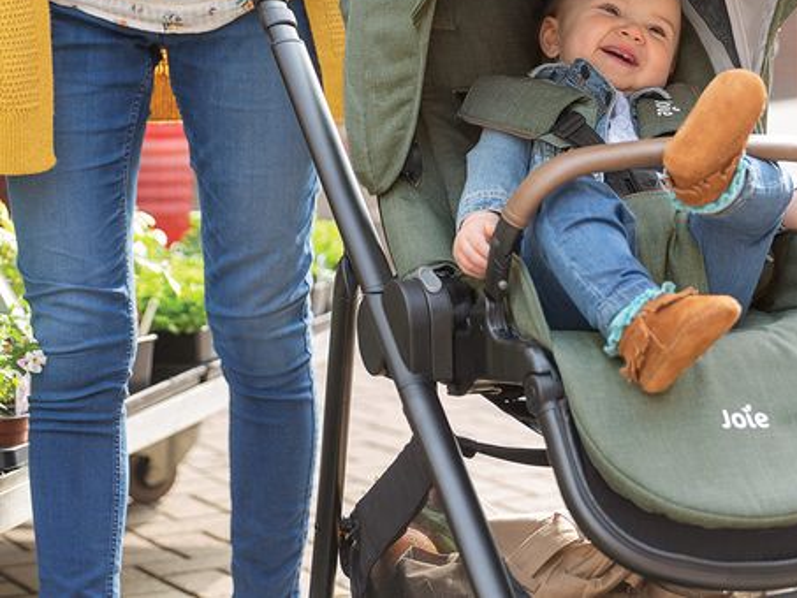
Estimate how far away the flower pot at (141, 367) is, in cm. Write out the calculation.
Edge pixels: (145, 335), (138, 392)
Physical size ~ 12.2 cm
Apparent size = sqrt((145 - 138)**2 + (392 - 335)**2) = 57 px
Focal length ~ 1840 px
Depth = focal length * physical size / apparent size = 1840 * 12.2 / 57 = 393.8 cm
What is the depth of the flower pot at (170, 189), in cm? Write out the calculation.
Edge pixels: (170, 121), (170, 241)
Physical size ~ 35.2 cm
Apparent size = 241 - 121 = 120 px
Depth = focal length * physical size / apparent size = 1840 * 35.2 / 120 = 539.7 cm
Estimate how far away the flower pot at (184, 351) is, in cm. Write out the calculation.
Edge pixels: (152, 354), (215, 355)
Physical size ~ 14.4 cm
Apparent size = sqrt((215 - 152)**2 + (355 - 354)**2) = 63 px
Depth = focal length * physical size / apparent size = 1840 * 14.4 / 63 = 420.6 cm
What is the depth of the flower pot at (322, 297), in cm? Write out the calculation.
Edge pixels: (324, 278), (320, 315)
Physical size ~ 9.6 cm
Apparent size = sqrt((324 - 320)**2 + (315 - 278)**2) = 37 px
Depth = focal length * physical size / apparent size = 1840 * 9.6 / 37 = 477.4 cm
